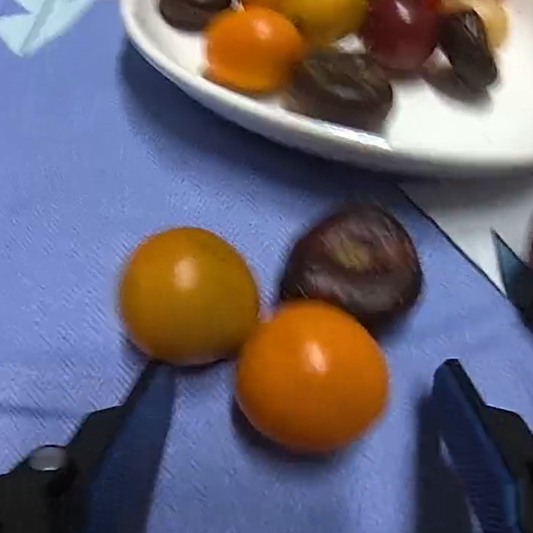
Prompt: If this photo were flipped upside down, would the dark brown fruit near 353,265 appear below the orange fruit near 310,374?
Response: Yes

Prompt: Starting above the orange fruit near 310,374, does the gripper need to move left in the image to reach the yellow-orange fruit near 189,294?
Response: Yes

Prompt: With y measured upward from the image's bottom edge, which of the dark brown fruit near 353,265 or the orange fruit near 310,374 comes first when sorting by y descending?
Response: The dark brown fruit

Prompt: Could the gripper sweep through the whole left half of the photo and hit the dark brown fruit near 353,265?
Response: No

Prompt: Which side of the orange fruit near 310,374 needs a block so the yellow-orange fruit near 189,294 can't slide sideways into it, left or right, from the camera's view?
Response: Left

